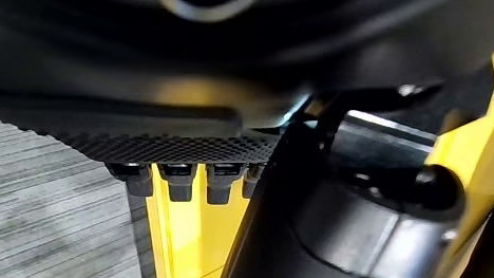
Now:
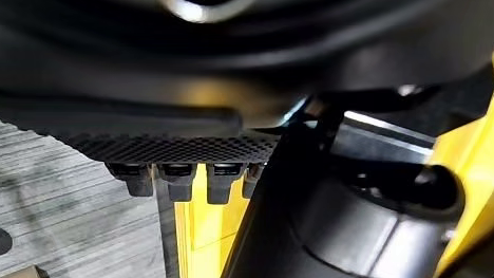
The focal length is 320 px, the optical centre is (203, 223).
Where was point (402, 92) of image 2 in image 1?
on the gripper
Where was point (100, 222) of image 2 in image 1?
[78, 270]
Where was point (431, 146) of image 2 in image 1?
on the gripper
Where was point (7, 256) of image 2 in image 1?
out of view
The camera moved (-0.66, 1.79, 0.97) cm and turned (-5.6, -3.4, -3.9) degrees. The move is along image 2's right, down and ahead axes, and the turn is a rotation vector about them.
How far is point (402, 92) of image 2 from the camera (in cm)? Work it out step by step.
In image 1: it moves with the camera, so can't triangulate
Depth by eye ≈ 5.0 cm
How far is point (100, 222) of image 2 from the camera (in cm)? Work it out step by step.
In image 1: (78, 270)
Lens distortion: small
Without the rotation = (78, 270) rotated by (5.6, 3.4, 3.9) degrees = (99, 230)
Disparity in y = 230 - 222 = 8 px, too small to triangulate
Depth by eye ≈ 75.7 cm
